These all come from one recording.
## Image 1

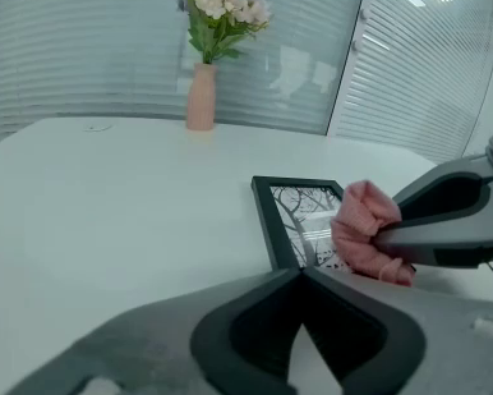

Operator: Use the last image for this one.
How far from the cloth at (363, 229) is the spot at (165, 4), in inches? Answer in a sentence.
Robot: They're about 21.0 inches apart.
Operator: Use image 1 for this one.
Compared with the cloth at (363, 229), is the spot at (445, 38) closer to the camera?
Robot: no
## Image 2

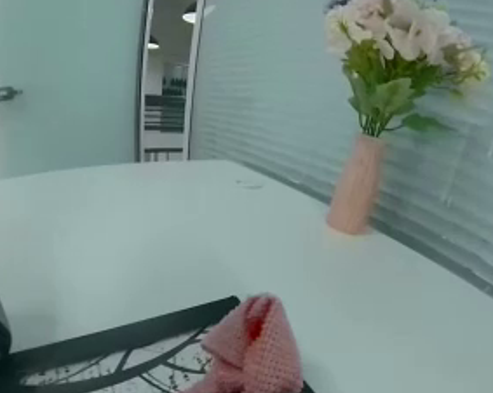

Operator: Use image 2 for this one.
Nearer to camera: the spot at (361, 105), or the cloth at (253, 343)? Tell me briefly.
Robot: Going with the cloth at (253, 343).
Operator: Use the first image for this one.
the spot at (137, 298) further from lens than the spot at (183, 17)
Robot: no
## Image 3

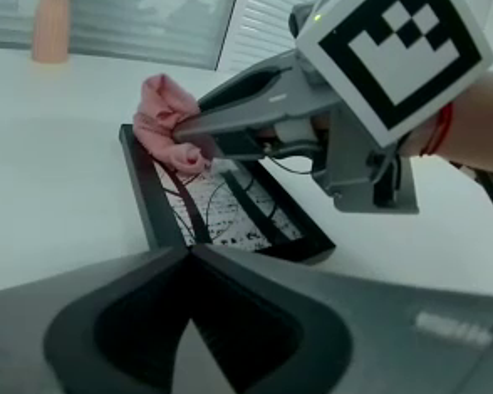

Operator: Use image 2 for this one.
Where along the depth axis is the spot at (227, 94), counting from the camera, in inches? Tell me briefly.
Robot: Looks like 29.1 inches.
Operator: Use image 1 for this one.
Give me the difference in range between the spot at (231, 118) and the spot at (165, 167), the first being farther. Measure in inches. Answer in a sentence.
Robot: It's 8.6 inches farther away.
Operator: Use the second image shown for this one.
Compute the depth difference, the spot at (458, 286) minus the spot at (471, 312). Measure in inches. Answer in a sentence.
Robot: The spot at (458, 286) is farther by 1.8 inches.
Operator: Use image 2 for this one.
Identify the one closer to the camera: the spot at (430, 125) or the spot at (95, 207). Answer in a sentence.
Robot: The spot at (430, 125) sits closer.
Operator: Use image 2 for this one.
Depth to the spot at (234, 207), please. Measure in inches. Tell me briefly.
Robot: Maybe 14.5 inches.
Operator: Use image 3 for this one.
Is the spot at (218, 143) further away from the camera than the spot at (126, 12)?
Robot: no
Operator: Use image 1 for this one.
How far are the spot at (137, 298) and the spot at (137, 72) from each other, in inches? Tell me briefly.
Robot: Estimated: 18.2 inches.
